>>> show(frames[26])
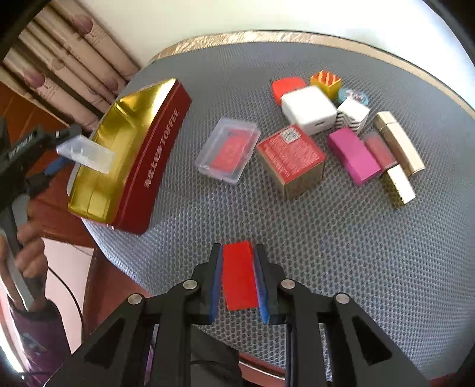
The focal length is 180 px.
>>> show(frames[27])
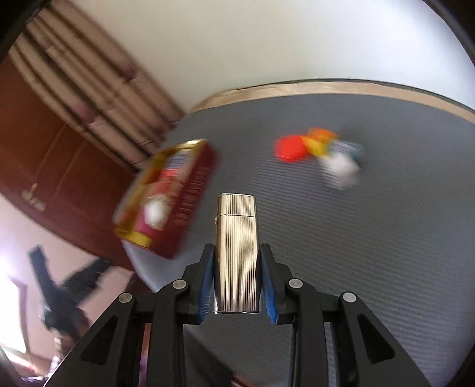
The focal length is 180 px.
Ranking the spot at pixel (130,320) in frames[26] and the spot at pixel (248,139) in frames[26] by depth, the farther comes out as the spot at pixel (248,139) in frames[26].
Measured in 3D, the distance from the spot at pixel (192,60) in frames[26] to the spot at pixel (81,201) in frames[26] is 39.8 cm.
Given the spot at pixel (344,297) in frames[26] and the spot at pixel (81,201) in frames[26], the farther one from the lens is the spot at pixel (81,201) in frames[26].
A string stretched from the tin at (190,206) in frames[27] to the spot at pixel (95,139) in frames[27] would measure 76.6 cm.
